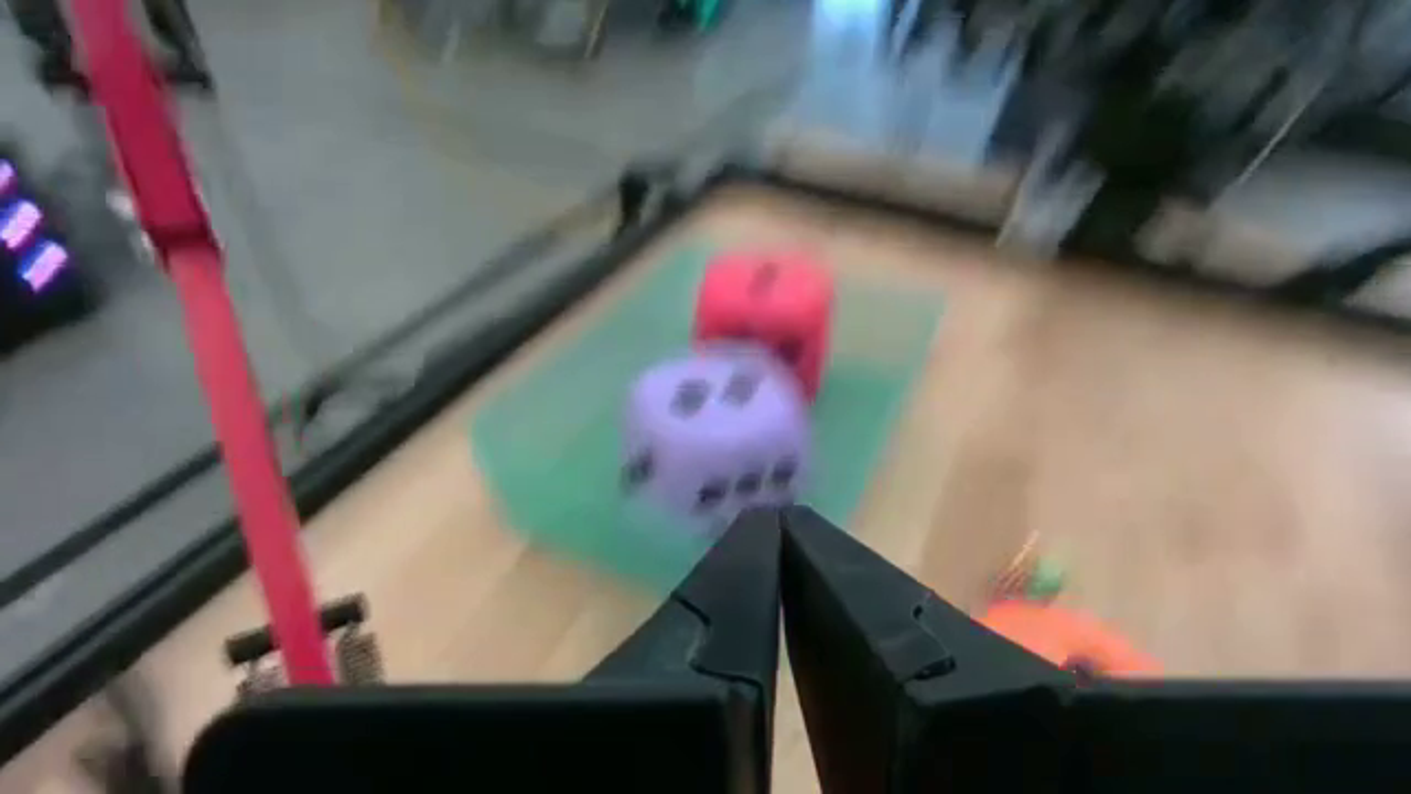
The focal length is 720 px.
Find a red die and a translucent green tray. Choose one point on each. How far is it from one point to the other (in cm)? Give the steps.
Red die: at (766, 294), depth ≈ 42.2 cm
Translucent green tray: at (545, 442), depth ≈ 43.5 cm
Difference in the image plane ≈ 16.0 cm
Depth difference = 43.5 - 42.2 = 1.3 cm
Distance = √(difference in the image plane² + depth difference²) = √(16.0² + 1.3²) = 16.1 cm
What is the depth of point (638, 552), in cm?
36.0
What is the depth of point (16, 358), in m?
1.842
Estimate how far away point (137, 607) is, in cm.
32.3
